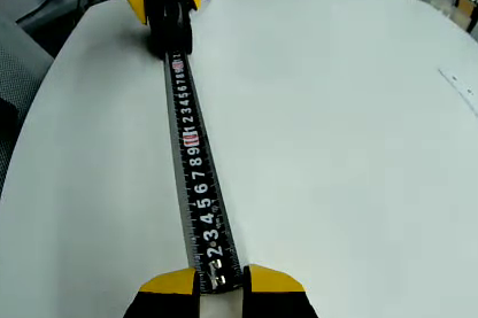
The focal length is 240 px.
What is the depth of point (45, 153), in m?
0.18
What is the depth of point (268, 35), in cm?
26.9
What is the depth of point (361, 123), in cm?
18.5
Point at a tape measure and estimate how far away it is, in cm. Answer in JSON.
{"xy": [213, 251], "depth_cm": 12.1}
